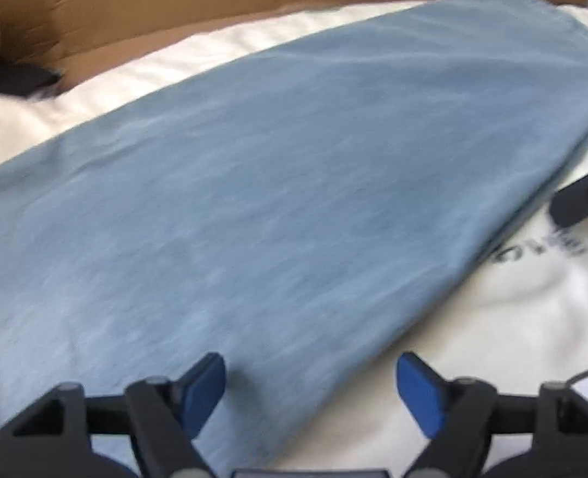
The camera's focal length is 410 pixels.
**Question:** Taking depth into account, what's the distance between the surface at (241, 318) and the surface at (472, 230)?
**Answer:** 4.6 inches

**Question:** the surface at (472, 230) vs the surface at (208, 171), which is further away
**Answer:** The surface at (208, 171)

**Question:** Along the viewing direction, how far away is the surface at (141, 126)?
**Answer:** 10.3 inches

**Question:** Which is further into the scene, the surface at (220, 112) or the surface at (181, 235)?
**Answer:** The surface at (220, 112)

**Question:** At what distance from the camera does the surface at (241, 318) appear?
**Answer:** 6.6 inches

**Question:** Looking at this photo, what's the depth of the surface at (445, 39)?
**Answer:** 11.5 inches

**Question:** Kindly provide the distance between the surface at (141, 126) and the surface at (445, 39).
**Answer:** 9.9 inches

